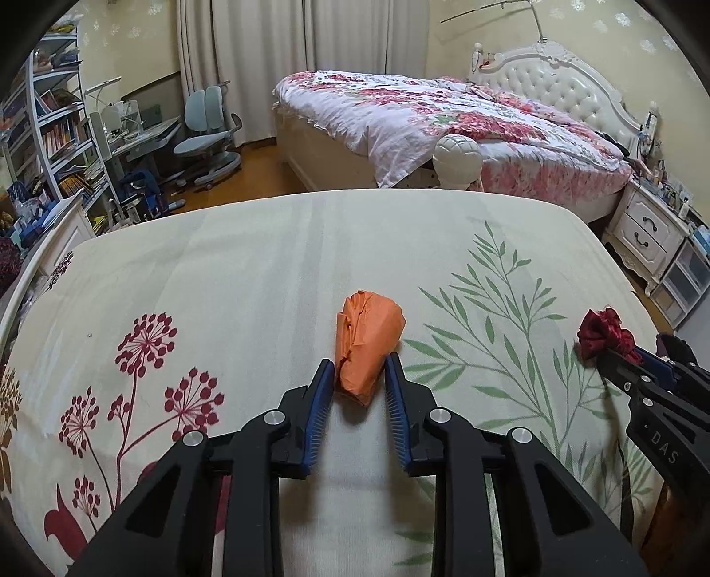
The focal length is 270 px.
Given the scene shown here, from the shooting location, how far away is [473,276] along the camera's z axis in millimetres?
181

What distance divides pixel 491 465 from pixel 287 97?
1.618 meters

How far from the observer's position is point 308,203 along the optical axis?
0.248 m

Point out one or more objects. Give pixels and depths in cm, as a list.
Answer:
- crumpled orange paper wad (365, 337): 11.8 cm

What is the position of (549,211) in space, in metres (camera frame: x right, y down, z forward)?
(0.234, -0.107, 0.258)

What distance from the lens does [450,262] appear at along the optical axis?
0.190m

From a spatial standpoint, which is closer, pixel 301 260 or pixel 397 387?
pixel 397 387

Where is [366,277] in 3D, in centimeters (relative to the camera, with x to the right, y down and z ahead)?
(0.7, -1.4, 18.1)

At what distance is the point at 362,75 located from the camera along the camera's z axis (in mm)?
1477

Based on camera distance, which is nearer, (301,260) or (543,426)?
(543,426)

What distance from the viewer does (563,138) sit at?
70.3cm

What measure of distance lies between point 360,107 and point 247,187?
133.5cm

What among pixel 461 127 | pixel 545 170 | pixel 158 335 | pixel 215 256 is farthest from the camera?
pixel 545 170

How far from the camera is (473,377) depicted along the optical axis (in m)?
0.131

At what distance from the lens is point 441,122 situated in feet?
1.566

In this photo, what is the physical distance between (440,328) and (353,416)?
0.071 m

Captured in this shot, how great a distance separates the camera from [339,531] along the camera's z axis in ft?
0.274

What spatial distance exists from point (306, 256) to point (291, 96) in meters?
1.378
